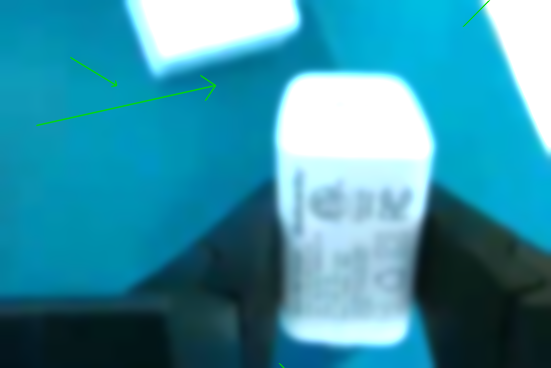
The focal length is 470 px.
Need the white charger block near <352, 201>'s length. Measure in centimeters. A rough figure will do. Best guess, 5 centimetres.
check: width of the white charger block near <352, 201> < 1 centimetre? Nope
